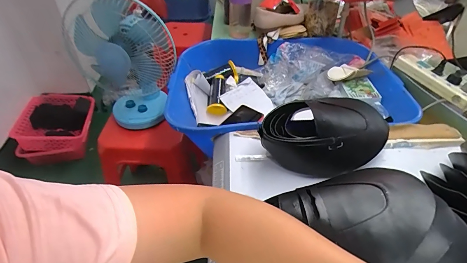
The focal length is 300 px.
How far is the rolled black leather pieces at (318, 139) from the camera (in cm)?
58.2
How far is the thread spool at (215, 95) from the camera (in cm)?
95.4
